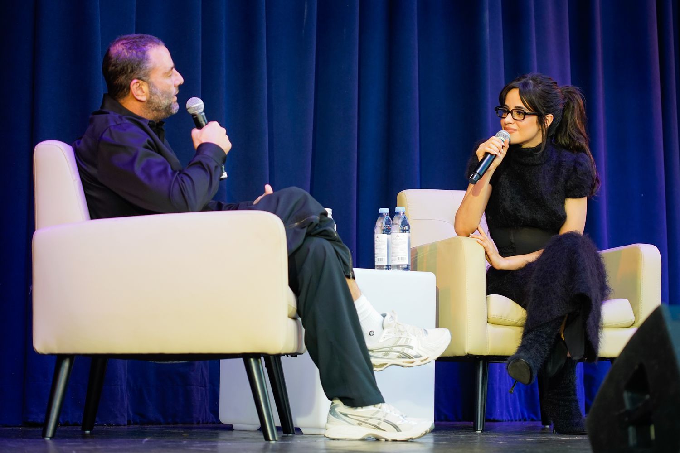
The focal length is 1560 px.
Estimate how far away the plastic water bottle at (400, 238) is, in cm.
503.1
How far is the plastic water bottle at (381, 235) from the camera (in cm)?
528.1
